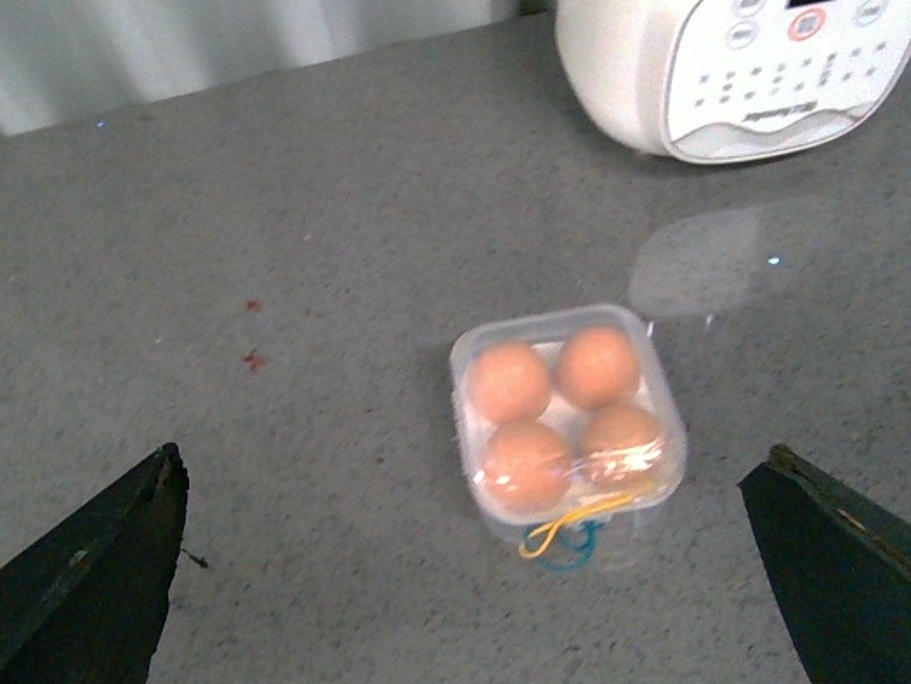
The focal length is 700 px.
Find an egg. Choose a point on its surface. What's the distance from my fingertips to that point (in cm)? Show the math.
Where the fingertips would meet: pixel (462, 470), depth: about 10.2 cm
Egg: pixel (597, 365), depth: about 33.8 cm
Ahead = object depth - fingertip depth = 33.8 - 10.2 = 23.6 cm
Right of the fingertips: about 8.7 cm
Down from the fingertips: about -0.2 cm
Total distance = sqrt(ahead^2 + right^2 + down^2) = sqrt(23.6^2 + 8.7^2 + (-0.2)^2) = 25.2 cm
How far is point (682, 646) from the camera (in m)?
0.307
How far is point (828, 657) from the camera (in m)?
0.084
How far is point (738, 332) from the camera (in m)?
0.407
